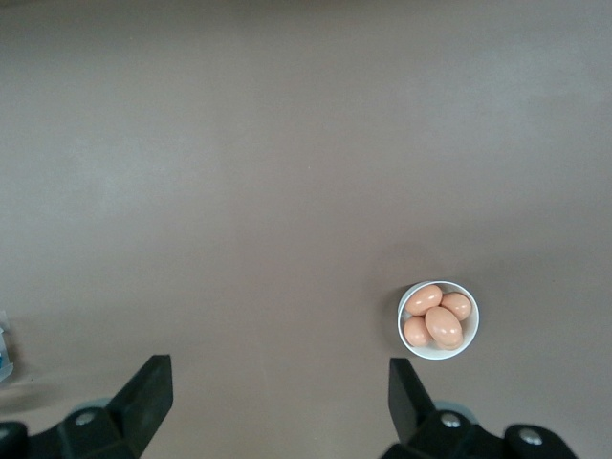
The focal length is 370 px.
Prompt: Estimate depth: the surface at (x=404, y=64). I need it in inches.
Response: The camera sees the surface at (x=404, y=64) at a depth of 20.9 in.

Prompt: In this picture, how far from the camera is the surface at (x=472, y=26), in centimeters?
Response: From where the picture was taken, the surface at (x=472, y=26) is about 52.6 cm away.

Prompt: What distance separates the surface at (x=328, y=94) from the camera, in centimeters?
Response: In this image, the depth of the surface at (x=328, y=94) is roughly 53.5 cm.

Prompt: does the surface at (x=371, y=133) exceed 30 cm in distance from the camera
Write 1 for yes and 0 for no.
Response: 1

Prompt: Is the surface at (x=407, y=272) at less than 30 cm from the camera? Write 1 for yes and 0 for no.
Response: 0

